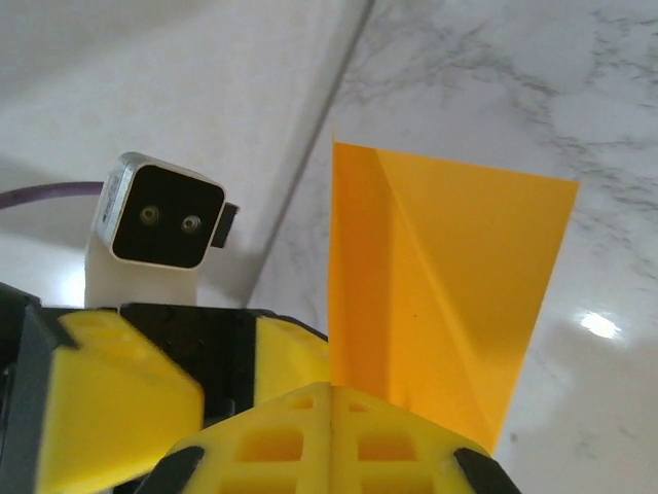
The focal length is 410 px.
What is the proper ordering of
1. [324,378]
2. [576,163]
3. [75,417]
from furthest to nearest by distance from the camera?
1. [576,163]
2. [324,378]
3. [75,417]

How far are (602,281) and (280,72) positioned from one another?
0.579 meters

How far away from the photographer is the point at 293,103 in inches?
26.44

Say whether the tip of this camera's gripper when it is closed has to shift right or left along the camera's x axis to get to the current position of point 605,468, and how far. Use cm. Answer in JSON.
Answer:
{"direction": "right", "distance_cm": 12.4}

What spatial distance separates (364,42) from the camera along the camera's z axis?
57.7cm

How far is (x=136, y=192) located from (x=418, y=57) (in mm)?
373

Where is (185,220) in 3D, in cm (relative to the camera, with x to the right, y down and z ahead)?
(-6.2, -1.3, 17.5)

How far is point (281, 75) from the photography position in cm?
65.1

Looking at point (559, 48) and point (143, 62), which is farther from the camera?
point (143, 62)

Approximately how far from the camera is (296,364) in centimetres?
16.4

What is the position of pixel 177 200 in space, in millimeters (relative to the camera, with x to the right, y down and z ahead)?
(-64, -21, 169)

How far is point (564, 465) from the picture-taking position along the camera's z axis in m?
0.195

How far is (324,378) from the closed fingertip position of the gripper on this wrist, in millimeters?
60

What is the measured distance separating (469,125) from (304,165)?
0.363 metres

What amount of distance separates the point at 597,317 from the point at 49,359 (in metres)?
0.229

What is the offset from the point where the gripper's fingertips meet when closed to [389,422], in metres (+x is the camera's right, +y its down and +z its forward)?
(0.010, -0.005, -0.021)

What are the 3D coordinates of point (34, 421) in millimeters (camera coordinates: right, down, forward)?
(-71, 41, 97)

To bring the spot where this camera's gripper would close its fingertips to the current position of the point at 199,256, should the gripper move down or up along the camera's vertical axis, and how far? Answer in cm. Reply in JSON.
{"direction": "up", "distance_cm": 3.3}

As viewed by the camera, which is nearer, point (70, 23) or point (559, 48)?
point (559, 48)

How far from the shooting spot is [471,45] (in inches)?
14.08

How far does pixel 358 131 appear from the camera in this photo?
1.673 feet

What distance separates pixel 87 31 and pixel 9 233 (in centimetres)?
30.3

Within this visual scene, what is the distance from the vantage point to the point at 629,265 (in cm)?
19.6

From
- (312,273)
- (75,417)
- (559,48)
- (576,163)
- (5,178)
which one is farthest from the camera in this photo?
(5,178)

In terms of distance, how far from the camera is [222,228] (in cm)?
19.0

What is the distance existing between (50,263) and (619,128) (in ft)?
2.313

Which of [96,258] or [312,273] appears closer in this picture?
[96,258]
